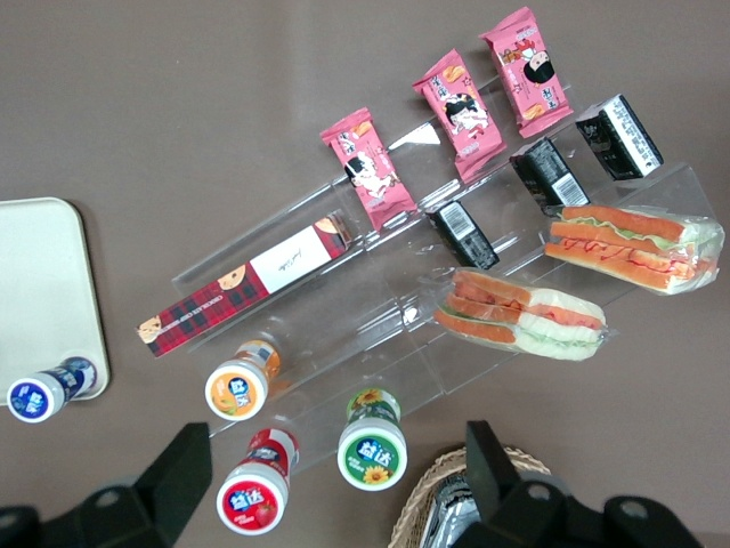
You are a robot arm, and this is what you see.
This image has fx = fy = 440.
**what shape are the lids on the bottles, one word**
Round

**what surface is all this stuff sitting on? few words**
A plain grey-brown surface

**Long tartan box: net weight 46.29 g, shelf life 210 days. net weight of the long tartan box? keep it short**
46.29 g

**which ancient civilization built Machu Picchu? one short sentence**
The Inca built Machu Picchu.

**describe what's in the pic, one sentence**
Wrapped sandwiches, pink snack packets, small black packs, a long tartan box and white bottles are laid out on and around a clear plastic tray, with black gripper fingers at the bottom.

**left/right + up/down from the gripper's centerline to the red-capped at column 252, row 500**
Shift it 8.5 cm to the left and 15.2 cm down.

